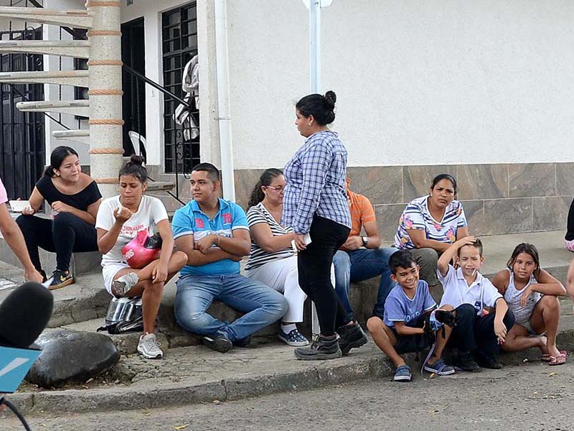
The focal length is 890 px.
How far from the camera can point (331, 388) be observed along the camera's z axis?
20.8 ft

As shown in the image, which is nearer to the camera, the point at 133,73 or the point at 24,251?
the point at 24,251

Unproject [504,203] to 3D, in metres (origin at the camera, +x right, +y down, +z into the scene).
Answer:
(2.63, -0.14, 10.82)

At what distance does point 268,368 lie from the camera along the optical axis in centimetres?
639

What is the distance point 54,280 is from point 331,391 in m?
2.77

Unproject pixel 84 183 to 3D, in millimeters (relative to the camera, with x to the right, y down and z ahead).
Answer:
(-1795, -283, 7904)

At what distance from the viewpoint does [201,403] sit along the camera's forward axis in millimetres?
5930

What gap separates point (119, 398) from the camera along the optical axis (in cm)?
574

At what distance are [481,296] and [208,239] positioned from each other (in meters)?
2.16

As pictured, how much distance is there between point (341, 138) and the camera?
380 inches

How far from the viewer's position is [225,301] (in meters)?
7.16

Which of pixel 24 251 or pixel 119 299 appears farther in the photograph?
pixel 119 299

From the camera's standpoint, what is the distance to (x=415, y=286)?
662 cm

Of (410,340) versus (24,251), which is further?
(410,340)

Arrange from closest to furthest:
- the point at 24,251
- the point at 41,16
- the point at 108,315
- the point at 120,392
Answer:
the point at 24,251, the point at 120,392, the point at 108,315, the point at 41,16

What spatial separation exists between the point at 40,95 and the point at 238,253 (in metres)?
7.02

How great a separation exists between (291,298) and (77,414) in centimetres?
213

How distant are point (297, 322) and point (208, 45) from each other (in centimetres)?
308

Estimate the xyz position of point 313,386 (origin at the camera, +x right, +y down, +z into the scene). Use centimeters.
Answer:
(19, 121, 633)

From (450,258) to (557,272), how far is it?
7.74ft

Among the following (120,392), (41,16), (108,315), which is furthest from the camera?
(41,16)

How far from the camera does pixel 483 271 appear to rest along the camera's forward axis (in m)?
8.61

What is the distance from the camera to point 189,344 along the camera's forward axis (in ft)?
23.2
